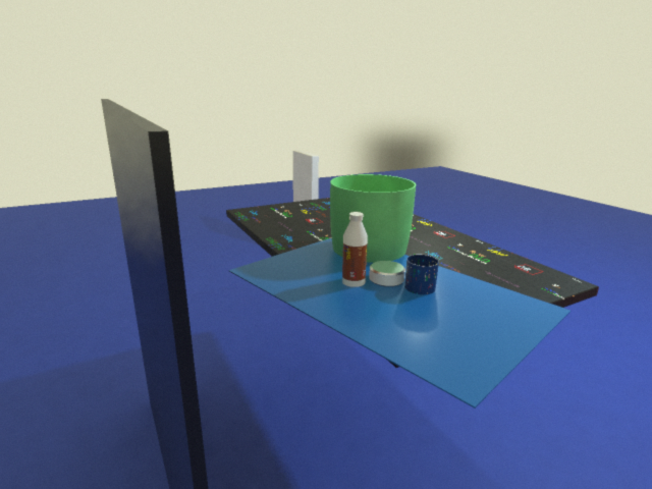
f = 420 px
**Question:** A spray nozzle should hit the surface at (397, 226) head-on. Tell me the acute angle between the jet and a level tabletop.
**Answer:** 3 deg

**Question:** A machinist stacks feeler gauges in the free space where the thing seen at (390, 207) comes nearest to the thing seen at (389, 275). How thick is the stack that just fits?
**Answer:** 2.4 inches

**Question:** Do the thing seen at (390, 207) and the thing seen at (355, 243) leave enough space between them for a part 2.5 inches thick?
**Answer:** yep

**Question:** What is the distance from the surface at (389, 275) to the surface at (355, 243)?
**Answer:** 4.4 inches

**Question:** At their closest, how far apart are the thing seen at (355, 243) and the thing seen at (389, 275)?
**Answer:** 0.5 inches

